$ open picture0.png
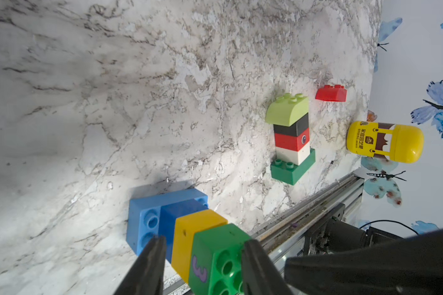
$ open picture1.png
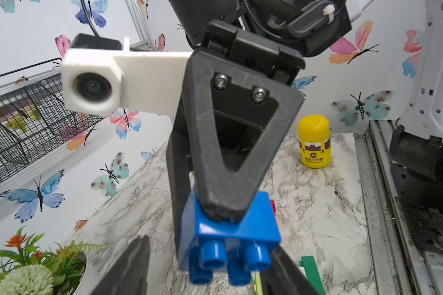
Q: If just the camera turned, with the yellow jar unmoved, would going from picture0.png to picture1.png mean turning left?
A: no
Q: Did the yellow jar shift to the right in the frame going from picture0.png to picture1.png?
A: no
